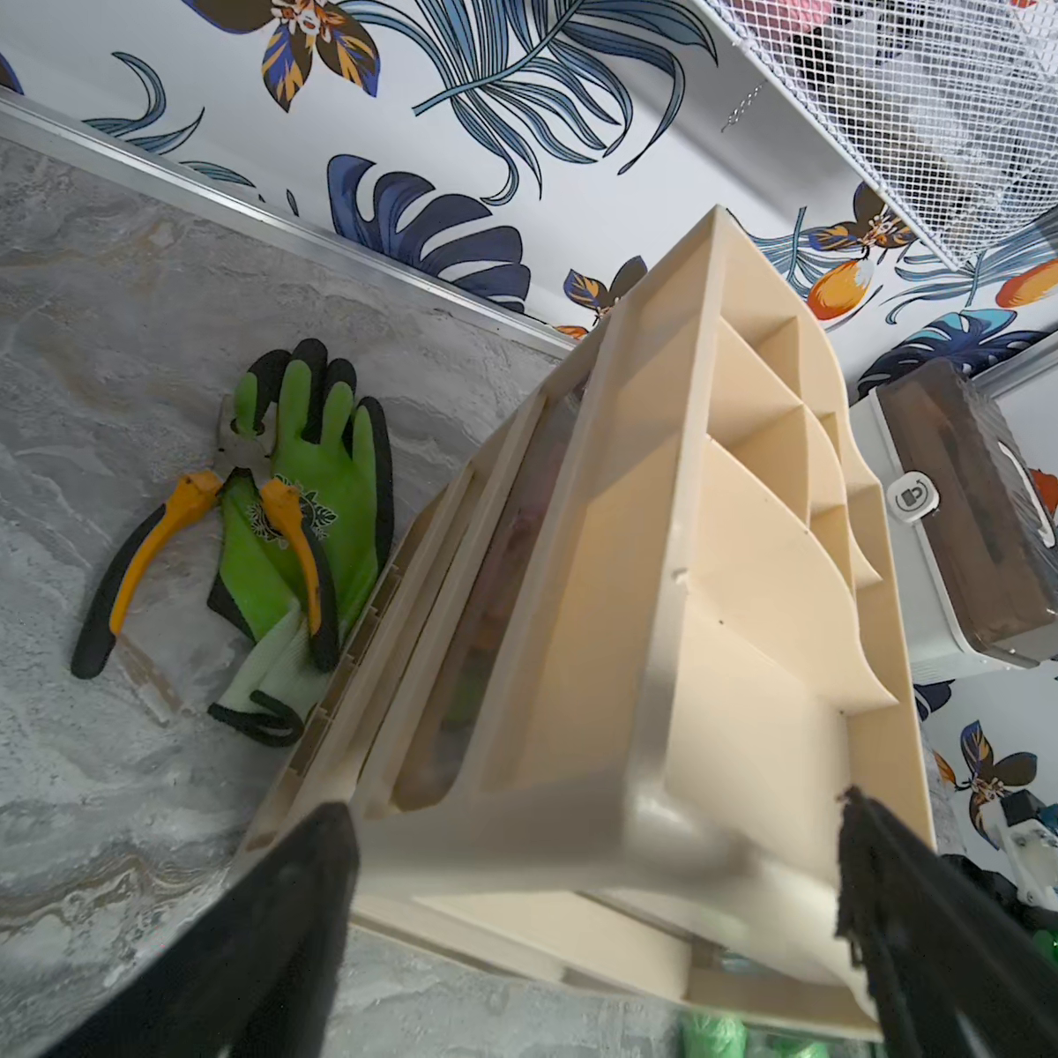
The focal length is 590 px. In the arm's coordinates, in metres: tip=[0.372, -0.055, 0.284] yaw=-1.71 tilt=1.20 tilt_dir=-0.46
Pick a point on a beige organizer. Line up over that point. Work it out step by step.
Beige organizer: pixel (619, 692)
Spot straight below the gripper: (604, 834)
Gap right in the picture ~ 0.002 m
Gap up in the picture ~ 0.021 m
Picture right, in the arm's axes = (cos(yaw), sin(yaw)) = (cos(-1.71), sin(-1.71)) = (-0.139, -0.990)
Picture up, in the arm's axes = (-sin(yaw), cos(yaw)) = (0.990, -0.139)
Move = gap right * picture right + gap up * picture up = 0.002 * (-0.139, -0.990) + 0.021 * (0.990, -0.139) = (0.021, -0.005) m
Target = tip + move = (0.372, -0.055) + (0.021, -0.005) = (0.393, -0.060) m
Distance to move = sqrt(0.021**2 + (-0.005)**2) = 0.022 m
Lined up before the move (within 0.02 m)? 0.022 >= 0.02, so no
